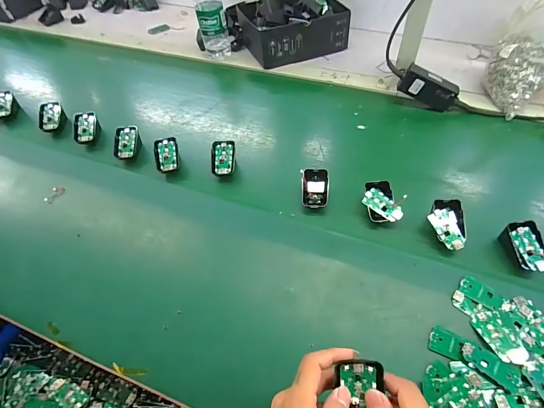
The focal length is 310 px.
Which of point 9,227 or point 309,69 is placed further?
point 309,69

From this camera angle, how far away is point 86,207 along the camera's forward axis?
57.4cm

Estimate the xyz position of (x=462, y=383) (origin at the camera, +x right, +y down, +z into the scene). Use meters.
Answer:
(0.224, 0.211, 0.337)

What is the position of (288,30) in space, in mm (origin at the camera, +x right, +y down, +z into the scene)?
(42, -406, 750)

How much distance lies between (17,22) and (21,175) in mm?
836

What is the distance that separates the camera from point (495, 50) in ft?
2.084

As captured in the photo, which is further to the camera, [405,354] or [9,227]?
[9,227]

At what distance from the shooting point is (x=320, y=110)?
69.7 cm

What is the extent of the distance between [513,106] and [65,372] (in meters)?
0.958

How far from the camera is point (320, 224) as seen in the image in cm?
51.9

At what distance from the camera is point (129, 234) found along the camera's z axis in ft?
1.724

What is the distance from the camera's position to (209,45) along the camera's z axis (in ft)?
2.730

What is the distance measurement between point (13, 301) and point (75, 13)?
1035 millimetres

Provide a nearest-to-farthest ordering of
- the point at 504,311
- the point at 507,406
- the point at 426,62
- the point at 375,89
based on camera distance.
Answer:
the point at 507,406
the point at 504,311
the point at 375,89
the point at 426,62

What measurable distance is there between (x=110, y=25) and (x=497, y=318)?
4.169 feet

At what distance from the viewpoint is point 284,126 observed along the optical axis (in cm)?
66.5

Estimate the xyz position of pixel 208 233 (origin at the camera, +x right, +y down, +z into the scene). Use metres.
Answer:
(-0.105, 0.050, 0.520)

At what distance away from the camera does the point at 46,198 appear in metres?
0.589

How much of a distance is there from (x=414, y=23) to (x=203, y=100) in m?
0.476

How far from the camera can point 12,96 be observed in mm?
776

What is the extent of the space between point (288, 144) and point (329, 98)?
194 millimetres

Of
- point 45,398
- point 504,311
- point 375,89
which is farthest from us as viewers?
point 375,89

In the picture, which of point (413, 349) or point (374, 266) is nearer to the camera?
point (413, 349)
